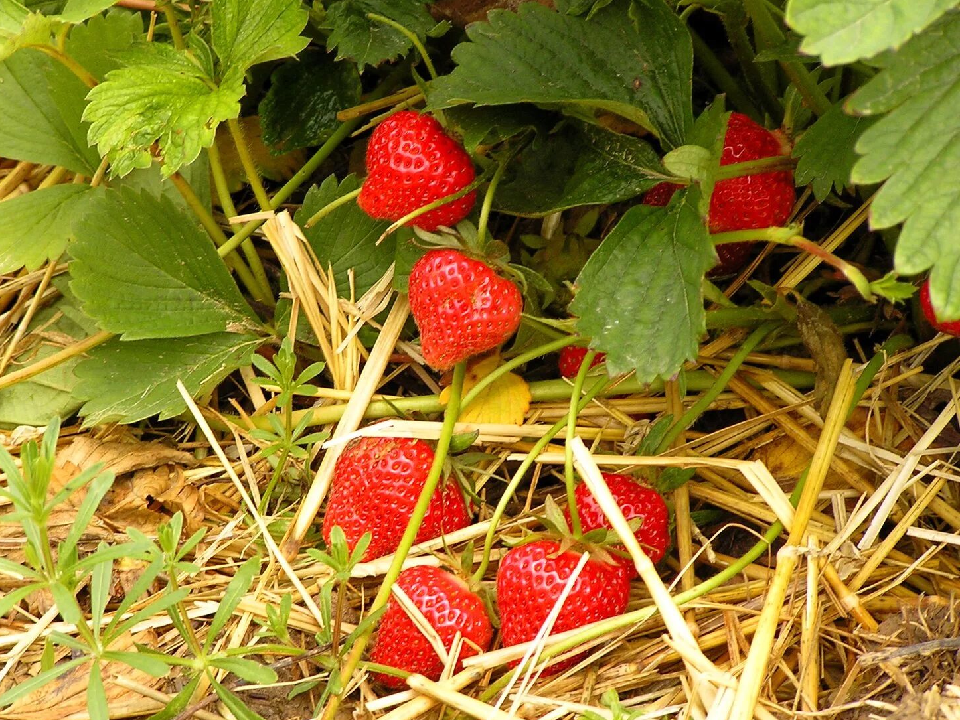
[request] In this image, is the strawberry leaflet at <646, 289> narrower than 6 cm?
[a] No [b] Yes
[reply] b
[request] In this image, is the red strawberry at <742, 192> narrower than 7 cm?
[a] No [b] Yes
[reply] b
[request] Please estimate the real-world length of the strawberry calyx at <577, 539>, taking its longest visible dimension. [centimeters]
[reply] 3.0 cm
